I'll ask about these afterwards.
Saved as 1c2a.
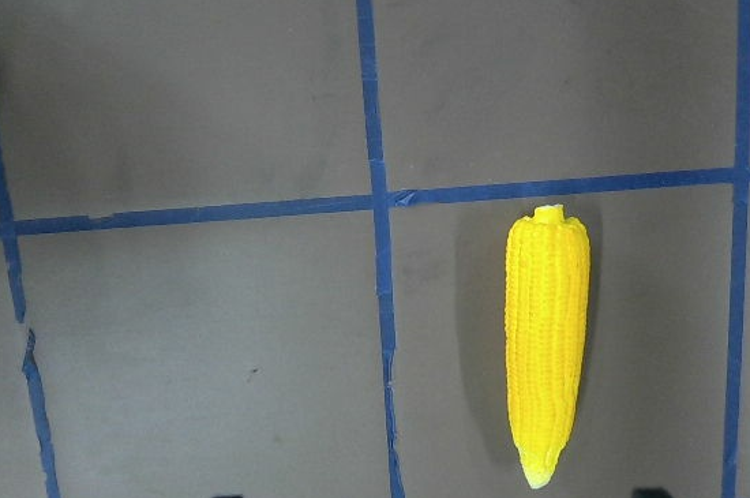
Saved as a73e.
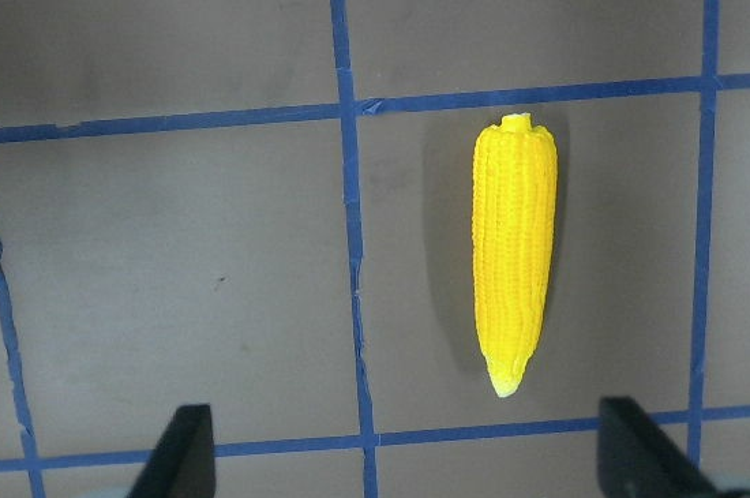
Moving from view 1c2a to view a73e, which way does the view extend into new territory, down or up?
Down.
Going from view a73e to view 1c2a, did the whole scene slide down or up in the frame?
Down.
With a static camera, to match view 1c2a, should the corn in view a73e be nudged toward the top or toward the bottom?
Toward the bottom.
